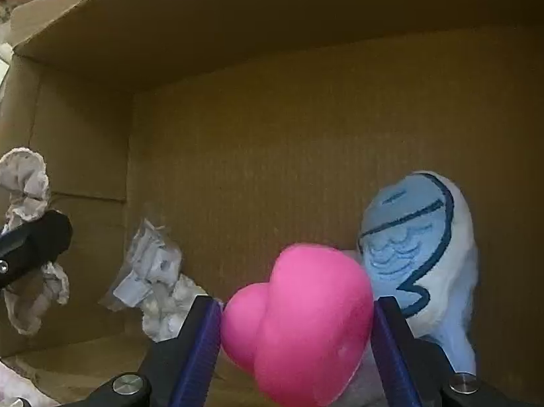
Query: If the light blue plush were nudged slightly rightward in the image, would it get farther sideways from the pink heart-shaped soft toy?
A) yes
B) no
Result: A) yes
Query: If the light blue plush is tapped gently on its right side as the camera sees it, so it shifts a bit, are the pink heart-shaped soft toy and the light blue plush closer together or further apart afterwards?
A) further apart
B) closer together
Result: B) closer together
